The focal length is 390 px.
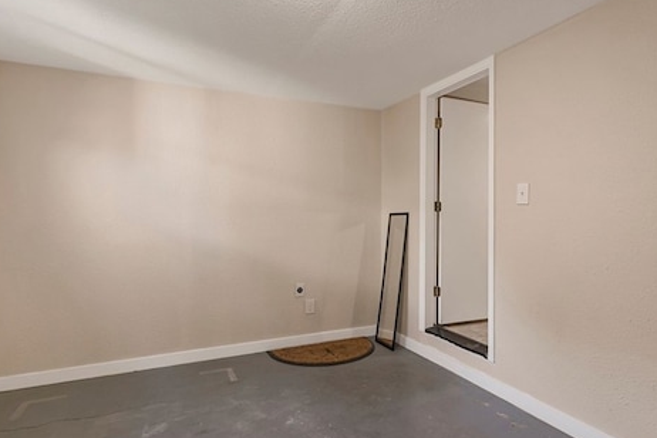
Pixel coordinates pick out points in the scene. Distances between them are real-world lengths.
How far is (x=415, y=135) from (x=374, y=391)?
7.06 feet

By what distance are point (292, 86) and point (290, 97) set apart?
333 millimetres

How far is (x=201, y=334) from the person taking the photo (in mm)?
3406

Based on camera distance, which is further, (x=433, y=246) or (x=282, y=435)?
(x=433, y=246)

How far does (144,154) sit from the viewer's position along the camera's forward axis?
3.22 meters

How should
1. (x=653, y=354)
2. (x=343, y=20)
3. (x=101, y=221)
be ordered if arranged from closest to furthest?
(x=653, y=354)
(x=343, y=20)
(x=101, y=221)

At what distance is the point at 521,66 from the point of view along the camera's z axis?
2.37 m

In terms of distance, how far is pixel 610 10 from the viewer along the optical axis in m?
1.85

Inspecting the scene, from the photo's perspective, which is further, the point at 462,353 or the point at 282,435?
the point at 462,353

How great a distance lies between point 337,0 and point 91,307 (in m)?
2.79

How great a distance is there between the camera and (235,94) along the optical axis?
3484 millimetres

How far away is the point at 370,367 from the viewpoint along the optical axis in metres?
3.14

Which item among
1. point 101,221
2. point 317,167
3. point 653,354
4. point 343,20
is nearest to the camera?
point 653,354

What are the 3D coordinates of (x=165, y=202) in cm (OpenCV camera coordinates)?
(-131, -14, 329)

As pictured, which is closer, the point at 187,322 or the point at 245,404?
the point at 245,404

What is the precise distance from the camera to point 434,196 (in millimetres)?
3391

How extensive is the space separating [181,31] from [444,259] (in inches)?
104

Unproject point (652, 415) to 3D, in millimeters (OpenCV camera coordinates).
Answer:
(1489, 905, 1706)

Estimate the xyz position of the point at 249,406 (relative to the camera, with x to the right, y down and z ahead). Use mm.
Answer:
(-491, 1187, 2553)

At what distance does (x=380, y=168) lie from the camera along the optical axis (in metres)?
4.01

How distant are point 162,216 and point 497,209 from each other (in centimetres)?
257

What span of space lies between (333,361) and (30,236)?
7.95 feet

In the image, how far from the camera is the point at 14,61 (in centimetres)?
292
